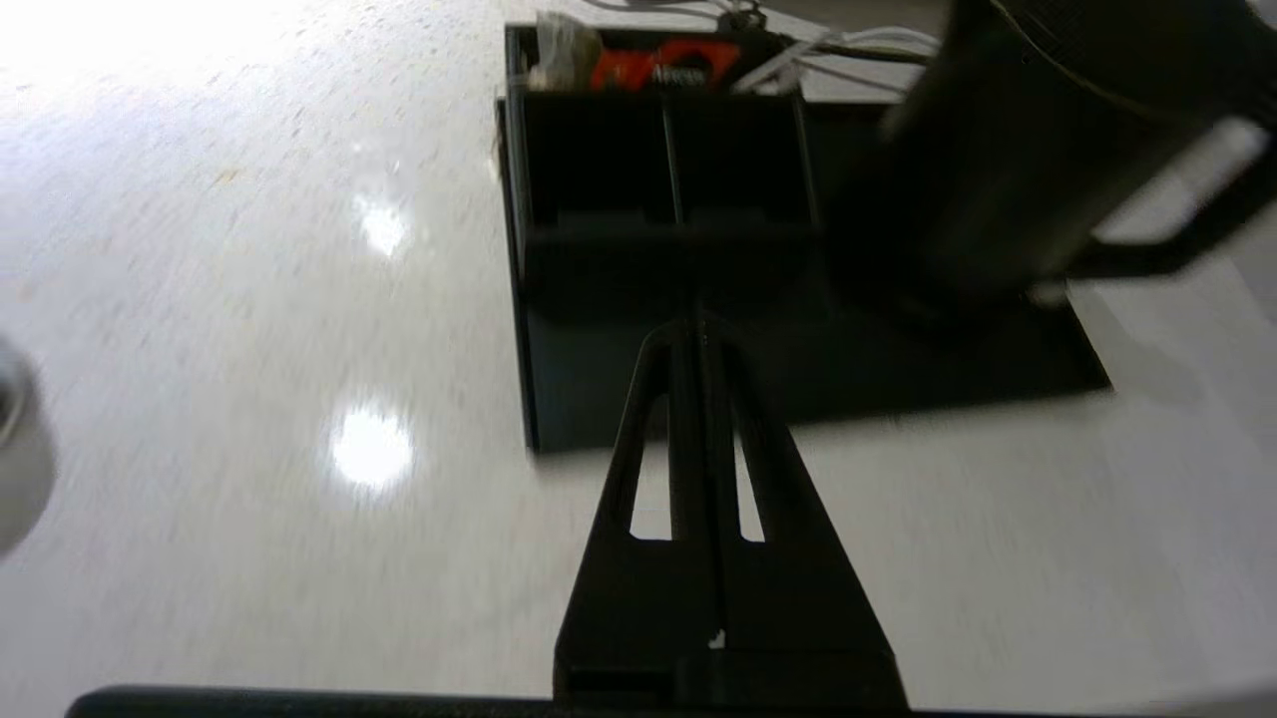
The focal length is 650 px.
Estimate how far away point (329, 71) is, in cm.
40.8
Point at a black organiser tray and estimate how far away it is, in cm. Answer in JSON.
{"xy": [649, 242], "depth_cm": 31.7}
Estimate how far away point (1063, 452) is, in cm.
37.6
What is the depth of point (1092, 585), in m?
0.346
